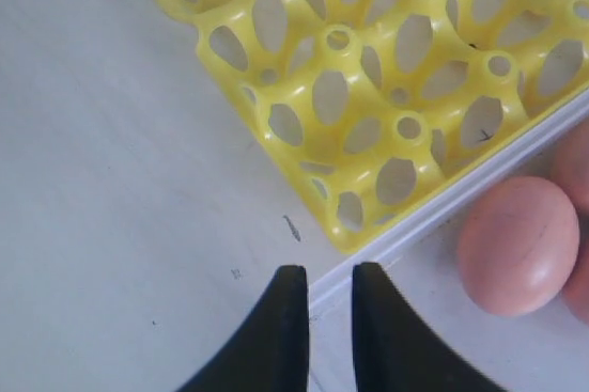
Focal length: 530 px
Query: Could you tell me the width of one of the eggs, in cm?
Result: 4.6cm
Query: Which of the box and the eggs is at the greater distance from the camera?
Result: the box
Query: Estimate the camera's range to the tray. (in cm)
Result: 25.6cm
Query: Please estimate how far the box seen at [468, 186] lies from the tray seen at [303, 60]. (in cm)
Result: 9.8cm
